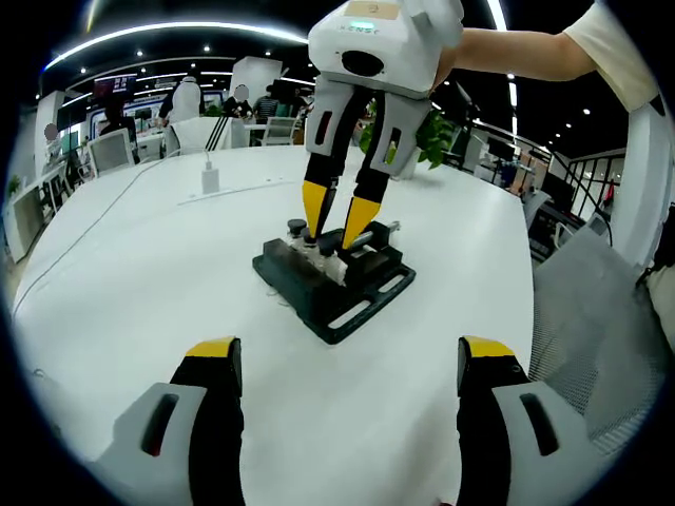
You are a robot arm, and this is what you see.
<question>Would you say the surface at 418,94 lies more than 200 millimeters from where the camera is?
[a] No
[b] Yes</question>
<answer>[a] No</answer>
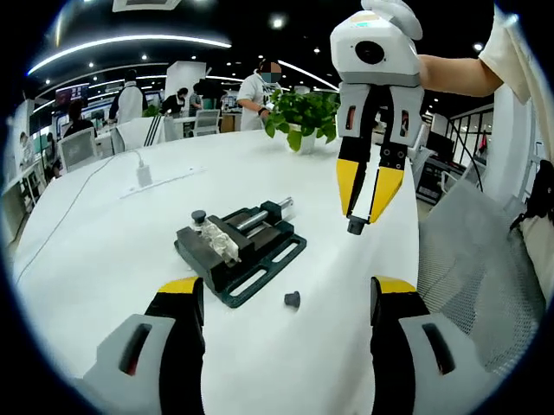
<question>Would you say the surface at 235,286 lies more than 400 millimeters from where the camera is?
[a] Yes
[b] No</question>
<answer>[b] No</answer>
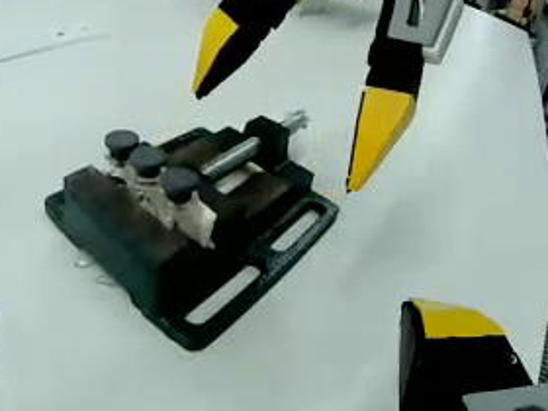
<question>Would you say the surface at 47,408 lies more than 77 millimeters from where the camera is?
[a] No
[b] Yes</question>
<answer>[b] Yes</answer>
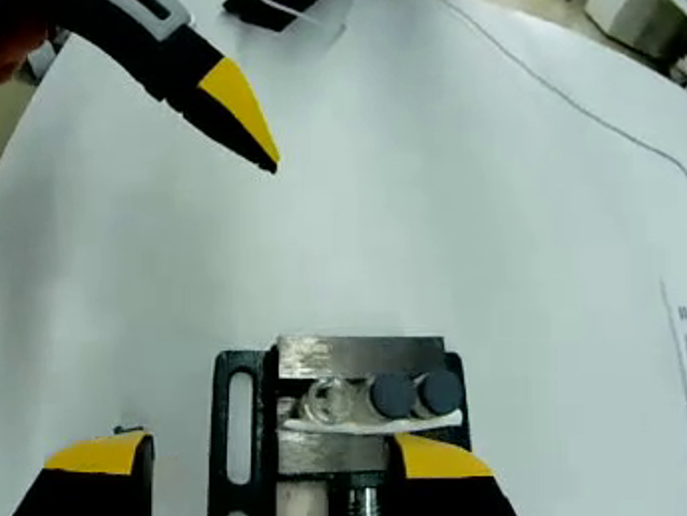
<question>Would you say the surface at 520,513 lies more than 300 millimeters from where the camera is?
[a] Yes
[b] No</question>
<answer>[b] No</answer>
